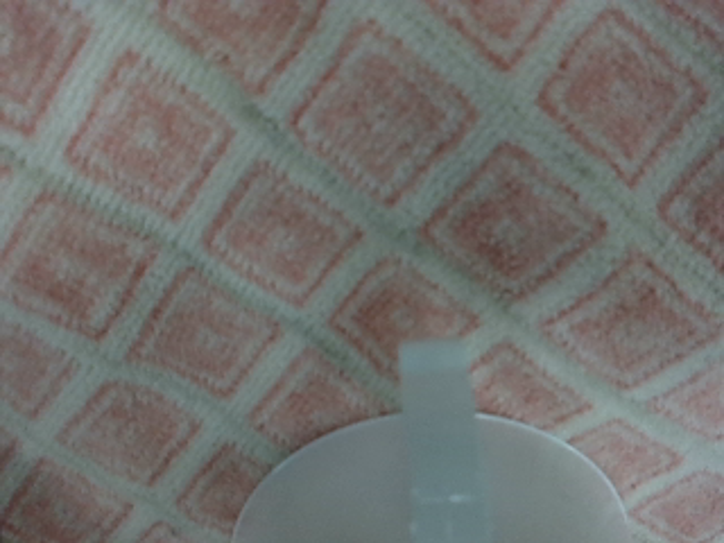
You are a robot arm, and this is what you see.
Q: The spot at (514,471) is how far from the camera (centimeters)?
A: about 11.1 centimeters
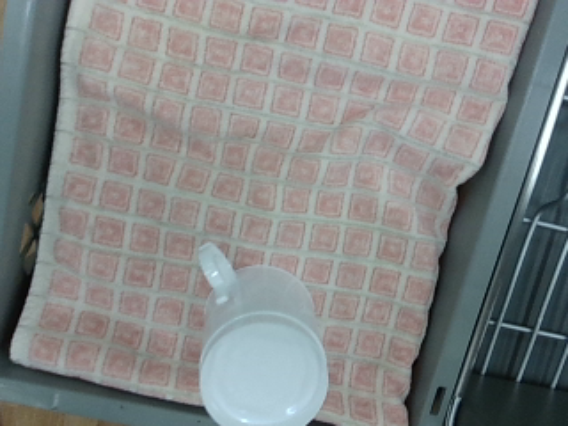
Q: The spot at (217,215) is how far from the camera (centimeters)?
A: about 33.7 centimeters
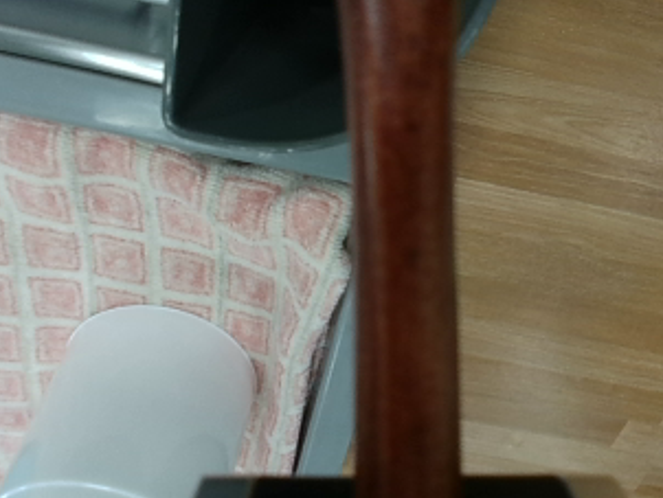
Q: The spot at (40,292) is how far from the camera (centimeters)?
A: about 23.9 centimeters
